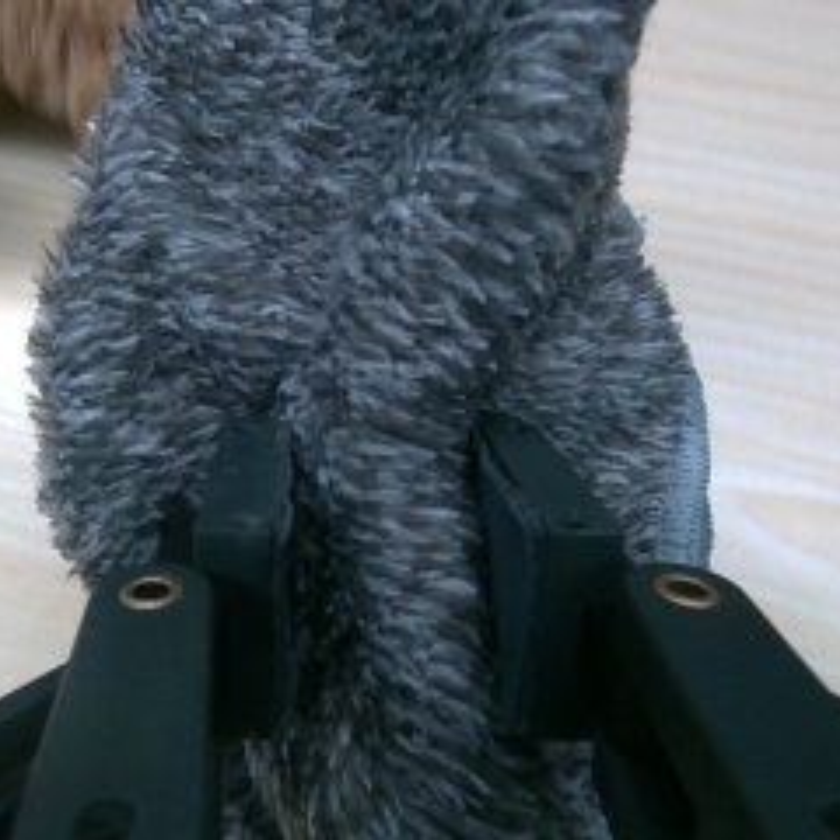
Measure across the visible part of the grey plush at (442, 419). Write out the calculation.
Real span ≈ 10.0 cm
Edges: (33, 419), (705, 419)
Span in the image = 705 - 33 = 672 px
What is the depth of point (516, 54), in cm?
8.6
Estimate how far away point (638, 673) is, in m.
0.064
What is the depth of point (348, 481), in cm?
9.1
